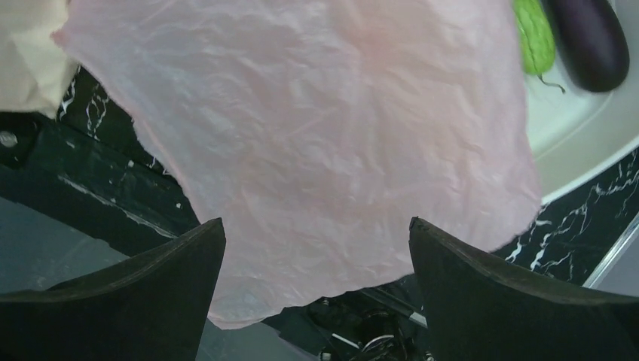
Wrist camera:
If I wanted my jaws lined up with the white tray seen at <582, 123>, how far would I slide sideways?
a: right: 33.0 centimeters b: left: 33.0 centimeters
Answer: a: right: 33.0 centimeters
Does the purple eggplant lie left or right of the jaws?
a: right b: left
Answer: a: right
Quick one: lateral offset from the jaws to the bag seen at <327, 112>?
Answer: Right: 0.9 centimeters.
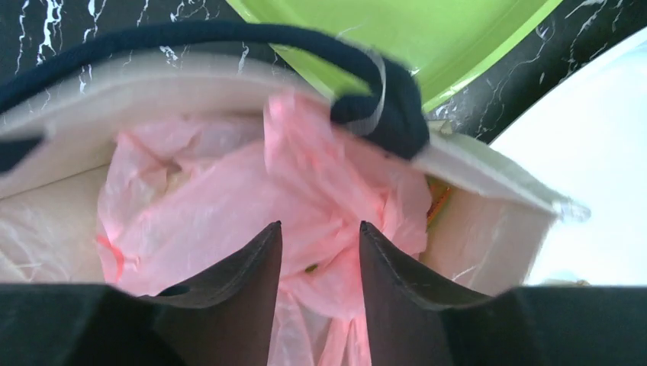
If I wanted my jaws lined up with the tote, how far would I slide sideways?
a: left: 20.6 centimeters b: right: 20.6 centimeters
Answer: a: left: 20.6 centimeters
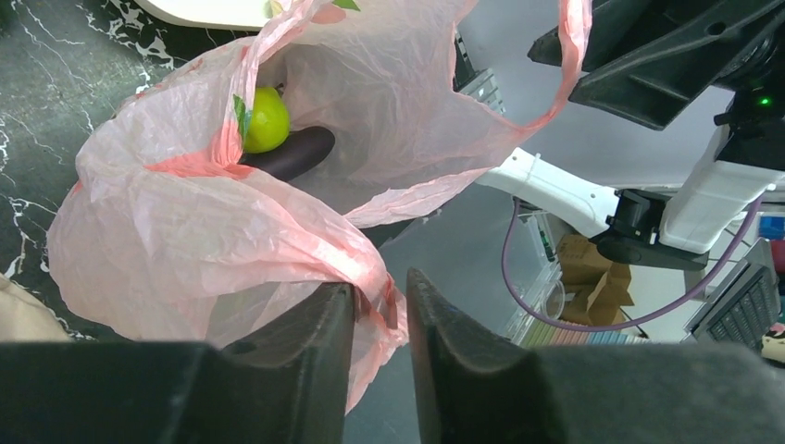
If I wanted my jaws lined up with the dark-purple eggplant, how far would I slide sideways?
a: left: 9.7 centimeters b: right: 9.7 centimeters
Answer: a: left: 9.7 centimeters
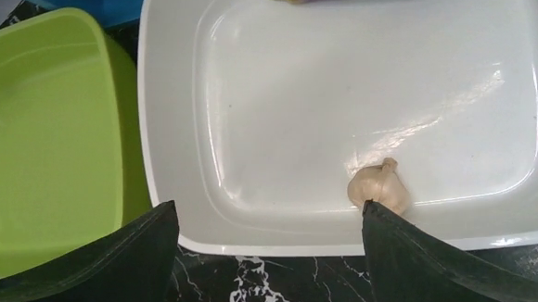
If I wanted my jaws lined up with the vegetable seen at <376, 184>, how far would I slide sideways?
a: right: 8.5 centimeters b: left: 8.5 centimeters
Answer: a: right: 8.5 centimeters
